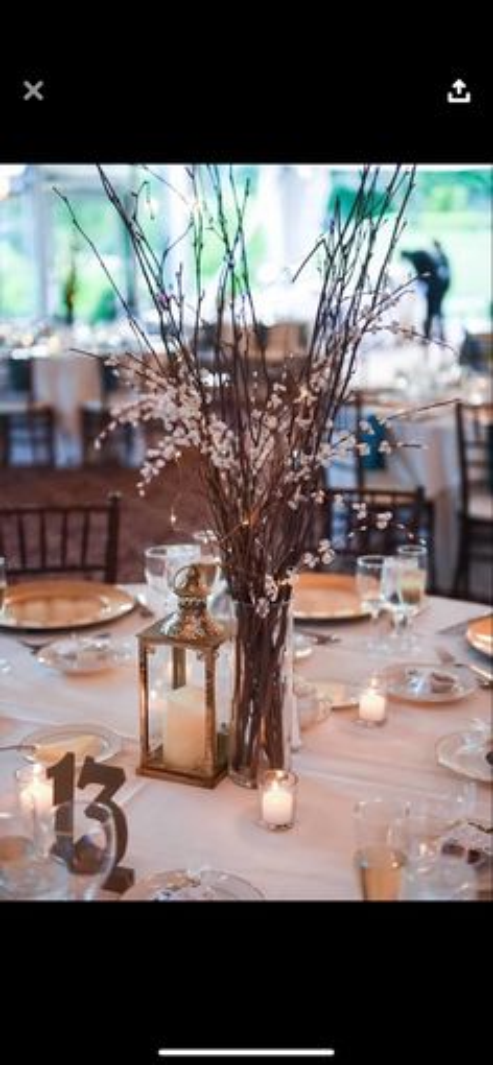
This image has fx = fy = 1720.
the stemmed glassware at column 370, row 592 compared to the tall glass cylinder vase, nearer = the tall glass cylinder vase
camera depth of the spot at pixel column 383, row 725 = 278 cm
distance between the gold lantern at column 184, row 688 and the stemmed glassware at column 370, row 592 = 60 cm
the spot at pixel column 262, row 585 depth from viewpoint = 247 cm
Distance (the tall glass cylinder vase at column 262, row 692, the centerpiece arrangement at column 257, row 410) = 42 cm
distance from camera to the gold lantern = 259 cm
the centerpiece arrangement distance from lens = 242 cm
